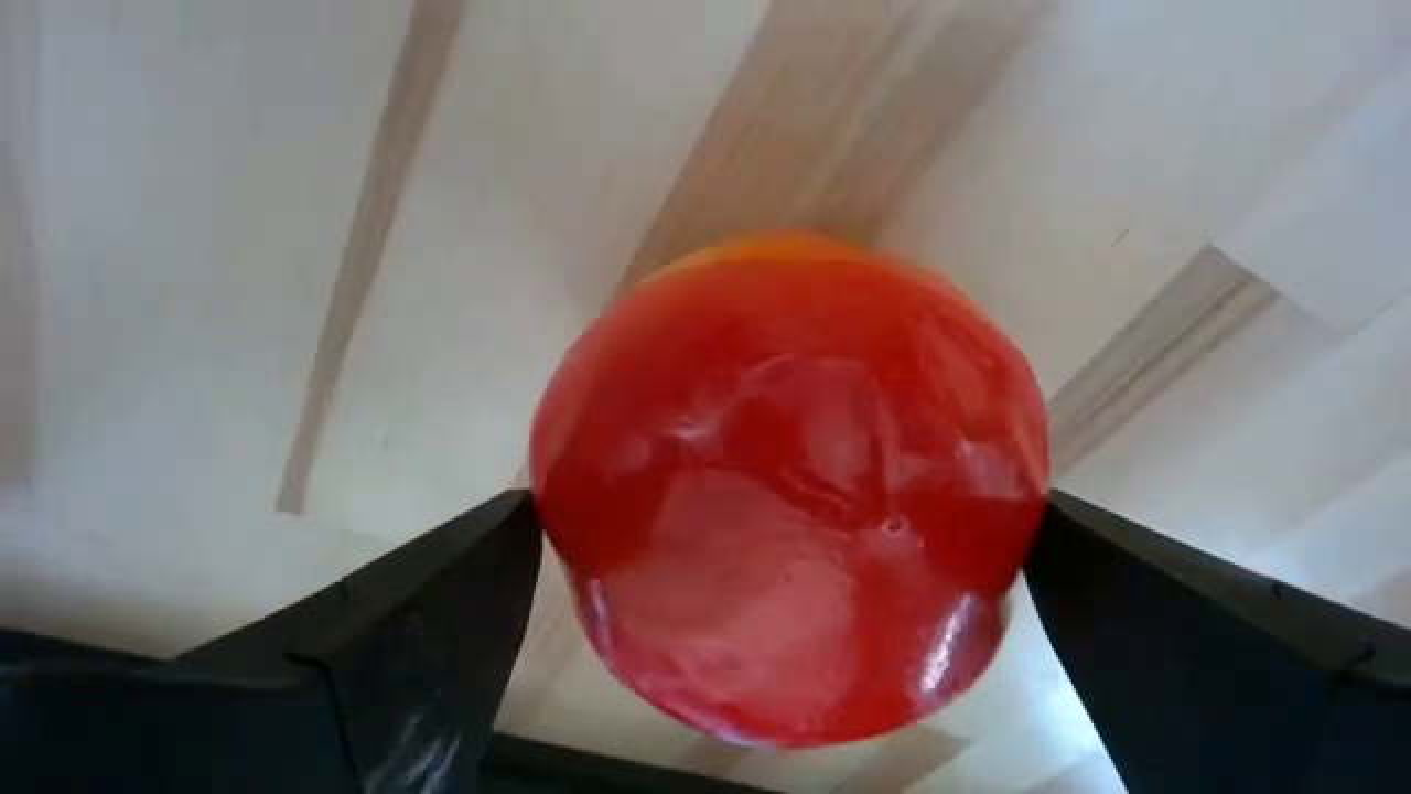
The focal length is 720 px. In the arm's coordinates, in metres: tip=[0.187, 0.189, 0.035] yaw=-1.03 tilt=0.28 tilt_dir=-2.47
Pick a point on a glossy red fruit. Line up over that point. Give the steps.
Glossy red fruit: pixel (790, 442)
Spot straight below the gripper: (785, 524)
Offset right in the image ≈ -0.002 m
Offset up in the image ≈ 0.028 m
Image right, in the arm's axes = (cos(yaw), sin(yaw)) = (cos(-1.03), sin(-1.03)) = (0.515, -0.857)
Image up, in the arm's axes = (-sin(yaw), cos(yaw)) = (0.857, 0.515)
Move = offset right × image right + offset up × image up = -0.002 × (0.515, -0.857) + 0.028 × (0.857, 0.515) = (0.023, 0.016) m
New position = tip + move = (0.187, 0.189) + (0.023, 0.016) = (0.210, 0.205) m
Distance to move = √(0.023² + 0.016²) = 0.028 m
Already lined up (within 0.02 m)? 0.028 ≥ 0.02, so no
